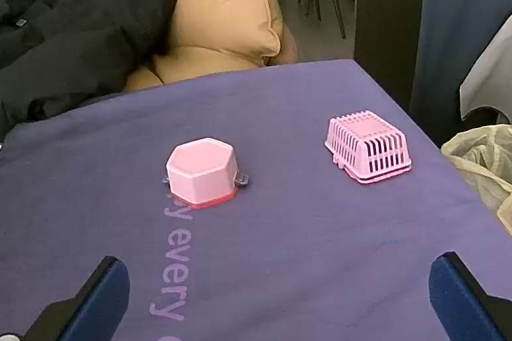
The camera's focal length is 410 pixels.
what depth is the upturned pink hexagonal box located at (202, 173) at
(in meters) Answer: 0.349 meters
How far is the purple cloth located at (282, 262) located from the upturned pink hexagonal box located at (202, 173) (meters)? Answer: 0.108 meters
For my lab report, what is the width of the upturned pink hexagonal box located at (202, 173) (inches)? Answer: 2.6 inches
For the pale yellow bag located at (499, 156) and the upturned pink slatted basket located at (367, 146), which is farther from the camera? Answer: the pale yellow bag
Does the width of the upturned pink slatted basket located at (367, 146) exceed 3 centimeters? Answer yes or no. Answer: yes
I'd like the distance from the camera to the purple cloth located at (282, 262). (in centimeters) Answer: 29.6 centimeters
